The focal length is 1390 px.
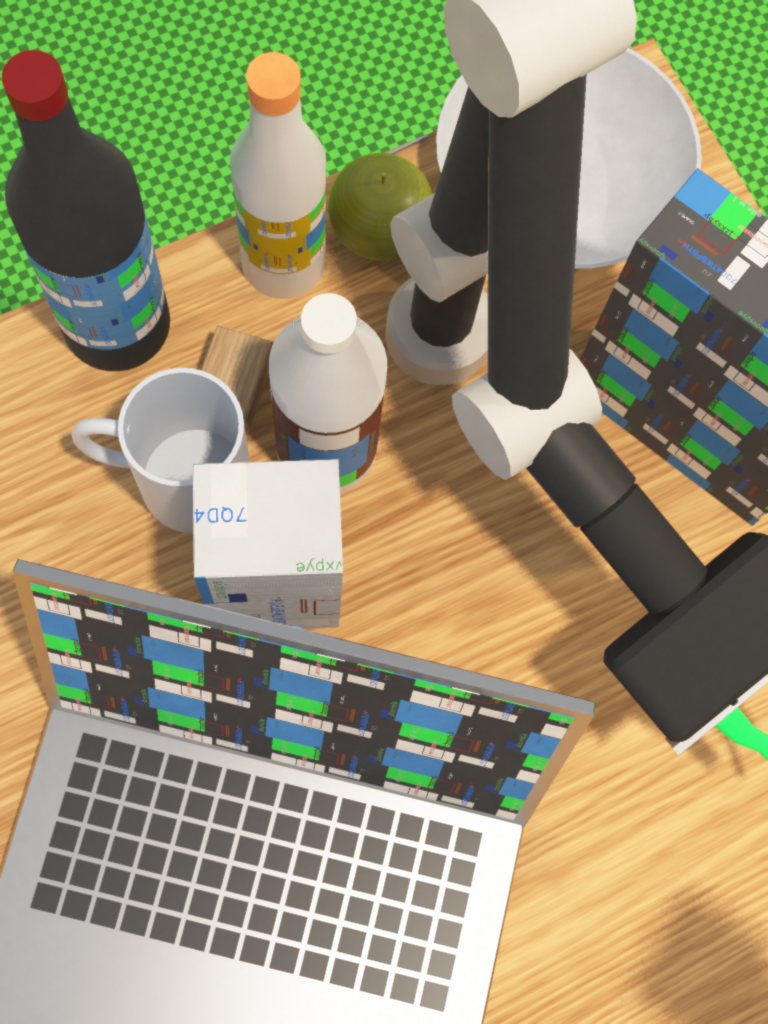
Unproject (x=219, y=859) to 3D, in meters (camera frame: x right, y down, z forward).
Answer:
(-0.103, 0.218, 0.874)

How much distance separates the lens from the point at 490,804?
866 mm

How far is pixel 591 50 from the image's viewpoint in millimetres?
598

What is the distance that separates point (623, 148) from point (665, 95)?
0.049m

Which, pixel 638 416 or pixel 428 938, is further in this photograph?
pixel 638 416

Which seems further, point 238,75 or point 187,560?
point 238,75

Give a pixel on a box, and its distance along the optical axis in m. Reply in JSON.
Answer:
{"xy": [270, 540], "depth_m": 0.780}

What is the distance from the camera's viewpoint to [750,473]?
2.953ft

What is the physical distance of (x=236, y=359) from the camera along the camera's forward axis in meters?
0.943

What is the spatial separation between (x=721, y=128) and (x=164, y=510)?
1.118 metres

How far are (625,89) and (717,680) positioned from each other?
47.2 cm

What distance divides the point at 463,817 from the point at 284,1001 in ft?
0.515

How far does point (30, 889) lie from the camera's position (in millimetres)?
864

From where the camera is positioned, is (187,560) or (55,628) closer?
(55,628)

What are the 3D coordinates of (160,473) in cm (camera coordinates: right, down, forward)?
(-15.2, -2.6, 95.0)

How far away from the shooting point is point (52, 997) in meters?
0.847

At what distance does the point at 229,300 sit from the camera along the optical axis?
0.991 meters

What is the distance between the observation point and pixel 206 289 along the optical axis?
993 mm

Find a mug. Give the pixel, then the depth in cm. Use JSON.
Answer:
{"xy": [170, 438], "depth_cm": 95.7}
